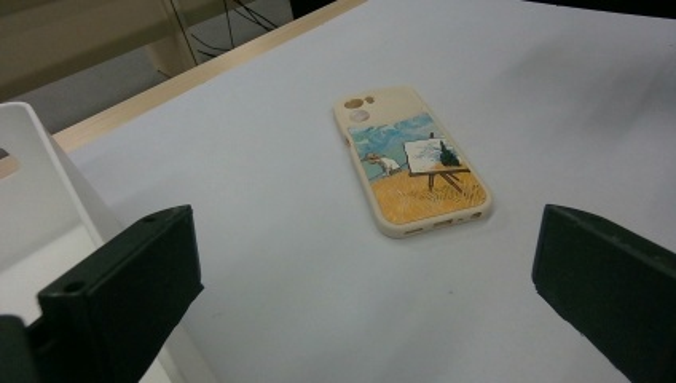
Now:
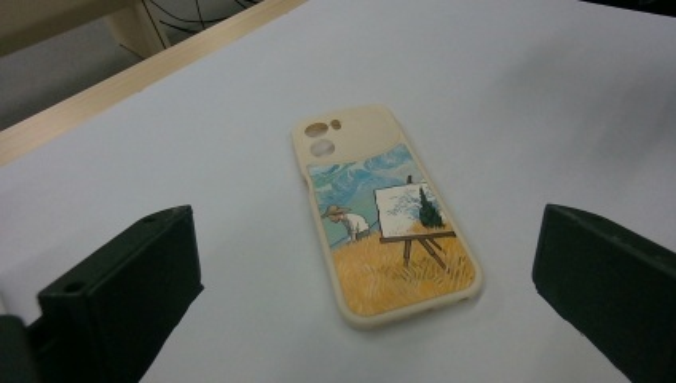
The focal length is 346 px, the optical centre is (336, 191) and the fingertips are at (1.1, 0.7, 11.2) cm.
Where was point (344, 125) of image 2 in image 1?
[376, 100]
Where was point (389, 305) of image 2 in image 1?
[418, 216]
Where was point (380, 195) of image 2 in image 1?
[408, 145]
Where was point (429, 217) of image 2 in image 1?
[448, 160]
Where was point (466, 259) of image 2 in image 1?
[478, 186]
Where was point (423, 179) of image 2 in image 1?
[442, 135]
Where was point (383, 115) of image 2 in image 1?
[408, 92]
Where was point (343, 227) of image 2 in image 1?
[379, 167]
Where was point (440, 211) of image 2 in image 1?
[457, 156]
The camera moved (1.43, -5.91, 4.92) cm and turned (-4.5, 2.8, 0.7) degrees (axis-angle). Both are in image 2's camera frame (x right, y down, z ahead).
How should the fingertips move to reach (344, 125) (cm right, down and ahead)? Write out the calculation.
Same point in image 1: (376, 100)
Lens distortion: small
Without the rotation = (376, 100) rotated by (4.5, -2.8, -0.7) degrees = (358, 70)
Disparity in y = 70 - 125 = -55 px
Pixels from centre = 70 - 191 = -121 px
Depth = (focal length * move down - pixels from centre * move ahead) / disparity = (346 * (-5.91) - (-121) * 4.92) / (-55) = (-2044.86 - (-595.32)) / (-55) = -1449.54 / (-55) = 26.4 cm
Right of the camera = (x - centre x) * depth / focal length = (344 - 336) * 26.4 / 346 = 0.6 cm
Down from the camera = (y - centre y) * depth / focal length = (125 - 191) * 26.4 / 346 = -5.0 cm
Offset = (right, down, depth) - fingertips = (0.6, -5.0, 26.4) - (1.1, 0.7, 11.2) = (-0.5, -5.7, 15.2) cm
Would the fingertips close on that exact spot? no
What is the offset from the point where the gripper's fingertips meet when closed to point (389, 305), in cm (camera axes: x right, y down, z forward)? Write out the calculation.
Same point in image 1: (418, 216)
Lens distortion: small
Without the rotation = (418, 216) rotated by (4.5, -2.8, -0.7) degrees = (400, 188)
Disparity in y = 188 - 305 = -117 px
Pixels from centre = 188 - 191 = -3 px
Depth = (focal length * move down - pixels from centre * move ahead) / disparity = (346 * (-5.91) - (-3) * 4.92) / (-117) = (-2044.86 - (-14.76)) / (-117) = -2030.1 / (-117) = 17.4 cm
Right of the camera = (x - centre x) * depth / focal length = (389 - 336) * 17.4 / 346 = 2.7 cm
Down from the camera = (y - centre y) * depth / focal length = (305 - 191) * 17.4 / 346 = 5.7 cm
Offset = (right, down, depth) - fingertips = (2.7, 5.7, 17.4) - (1.1, 0.7, 11.2) = (1.6, 5.0, 6.2) cm
Would the fingertips close on that exact spot? no
